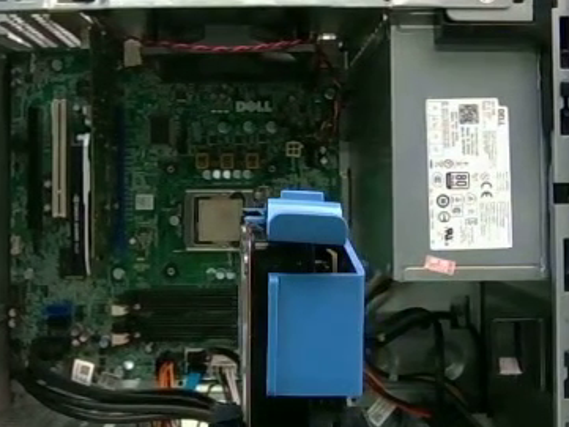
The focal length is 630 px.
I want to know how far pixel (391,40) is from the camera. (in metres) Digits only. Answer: 0.321
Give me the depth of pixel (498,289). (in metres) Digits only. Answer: 0.449
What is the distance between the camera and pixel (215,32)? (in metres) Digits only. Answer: 0.313
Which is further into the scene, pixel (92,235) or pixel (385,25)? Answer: pixel (92,235)
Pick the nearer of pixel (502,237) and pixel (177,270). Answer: pixel (502,237)
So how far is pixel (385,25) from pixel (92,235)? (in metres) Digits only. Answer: 0.214
